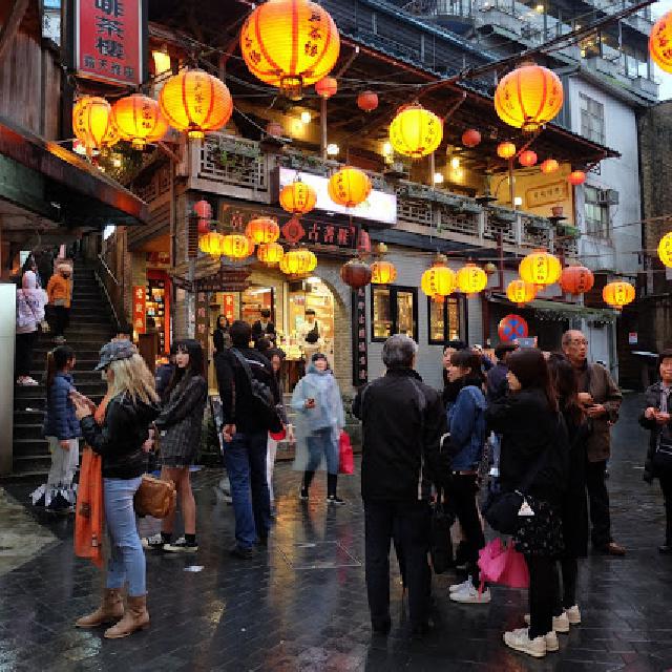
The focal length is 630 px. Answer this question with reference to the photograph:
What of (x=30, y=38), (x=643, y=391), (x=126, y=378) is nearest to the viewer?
(x=126, y=378)

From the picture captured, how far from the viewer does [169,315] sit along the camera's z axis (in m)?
20.3

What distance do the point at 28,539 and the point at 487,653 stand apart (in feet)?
16.9

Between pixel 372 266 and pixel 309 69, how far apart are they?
9919mm

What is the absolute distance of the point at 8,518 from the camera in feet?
25.4

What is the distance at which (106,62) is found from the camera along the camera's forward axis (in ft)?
25.7

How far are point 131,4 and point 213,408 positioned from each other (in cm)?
632

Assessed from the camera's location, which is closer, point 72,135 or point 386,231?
point 72,135

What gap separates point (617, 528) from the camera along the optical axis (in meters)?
7.32

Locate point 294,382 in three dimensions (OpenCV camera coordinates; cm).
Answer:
(-118, 133, 1792)

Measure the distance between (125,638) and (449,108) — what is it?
18.9 m

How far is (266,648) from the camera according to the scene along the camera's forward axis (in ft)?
13.6

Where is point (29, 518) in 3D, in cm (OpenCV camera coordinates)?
(-377, 225, 776)

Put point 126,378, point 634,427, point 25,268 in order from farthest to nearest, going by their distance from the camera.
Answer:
point 634,427
point 25,268
point 126,378

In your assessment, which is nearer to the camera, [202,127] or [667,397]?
[667,397]

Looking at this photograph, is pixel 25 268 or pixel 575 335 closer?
pixel 575 335

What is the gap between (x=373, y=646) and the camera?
4.16 m

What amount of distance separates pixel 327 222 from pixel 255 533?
11983 millimetres

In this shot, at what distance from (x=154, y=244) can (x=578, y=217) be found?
17.1 m

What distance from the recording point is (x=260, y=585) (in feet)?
17.6

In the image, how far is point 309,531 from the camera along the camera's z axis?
7168 millimetres

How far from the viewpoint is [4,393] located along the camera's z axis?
10.3m

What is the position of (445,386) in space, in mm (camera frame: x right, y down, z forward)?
(1025, 476, 5879)
